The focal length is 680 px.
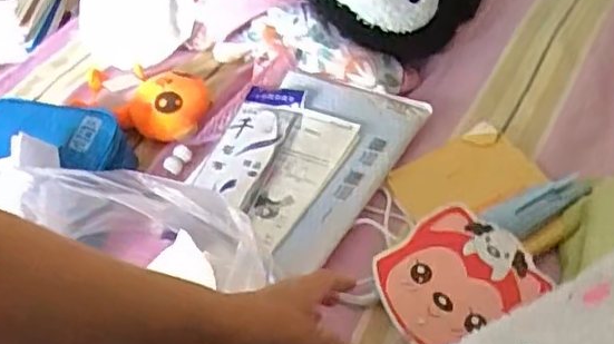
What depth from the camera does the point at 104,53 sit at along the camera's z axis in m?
1.50

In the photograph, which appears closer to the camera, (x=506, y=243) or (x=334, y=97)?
(x=506, y=243)

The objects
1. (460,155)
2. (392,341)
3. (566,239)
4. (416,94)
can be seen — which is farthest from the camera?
(416,94)

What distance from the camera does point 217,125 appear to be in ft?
3.54

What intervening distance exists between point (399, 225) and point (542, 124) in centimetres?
31.0

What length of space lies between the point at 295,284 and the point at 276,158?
0.51 meters

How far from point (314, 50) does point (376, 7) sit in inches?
4.93

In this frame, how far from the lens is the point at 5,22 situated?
141.9 centimetres

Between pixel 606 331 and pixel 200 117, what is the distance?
73.4 cm

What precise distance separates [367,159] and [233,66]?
40.8 centimetres

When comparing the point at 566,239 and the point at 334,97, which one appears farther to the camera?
the point at 334,97

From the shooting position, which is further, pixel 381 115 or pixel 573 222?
pixel 381 115

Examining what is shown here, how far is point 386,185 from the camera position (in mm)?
934

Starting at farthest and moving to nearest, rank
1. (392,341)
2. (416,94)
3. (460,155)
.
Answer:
(416,94) > (460,155) > (392,341)

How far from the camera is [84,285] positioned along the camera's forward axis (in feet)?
1.36

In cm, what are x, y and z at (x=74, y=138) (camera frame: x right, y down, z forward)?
(-33.0, -4.8, 97.9)

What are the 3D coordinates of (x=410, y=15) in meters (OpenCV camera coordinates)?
(0.172, -0.261, 1.120)

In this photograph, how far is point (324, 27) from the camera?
46.58 inches

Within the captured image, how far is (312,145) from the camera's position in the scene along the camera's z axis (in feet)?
3.32

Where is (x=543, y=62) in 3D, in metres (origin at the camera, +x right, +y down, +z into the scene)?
(0.340, -0.157, 0.962)

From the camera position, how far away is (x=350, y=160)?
0.93m

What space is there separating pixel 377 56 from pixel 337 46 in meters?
0.07

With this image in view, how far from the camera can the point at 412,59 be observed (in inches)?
45.80
